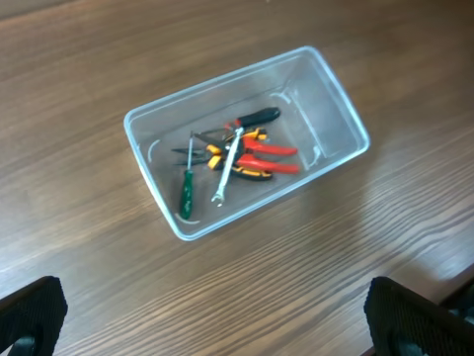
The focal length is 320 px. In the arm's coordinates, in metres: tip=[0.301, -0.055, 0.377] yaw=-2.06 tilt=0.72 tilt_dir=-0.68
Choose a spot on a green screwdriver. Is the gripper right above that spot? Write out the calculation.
Green screwdriver: pixel (188, 186)
Going straight down, the gripper lands at: (172, 267)
Gap right in the image ≈ 0.017 m
Gap up in the image ≈ 0.117 m
Image right, in the arm's axes = (cos(yaw), sin(yaw)) = (cos(-2.06), sin(-2.06)) = (-0.470, -0.883)
Image up, in the arm's axes = (-sin(yaw), cos(yaw)) = (0.883, -0.470)
Move = gap right × image right + gap up × image up = 0.017 × (-0.470, -0.883) + 0.117 × (0.883, -0.470) = (0.095, -0.070) m
Goal = tip + move = (0.301, -0.055) + (0.095, -0.070) = (0.396, -0.125) m
Length of the move = √(0.095² + (-0.070)²) = 0.118 m
Lined up (within 0.02 m)? 0.118 ≥ 0.02, so no
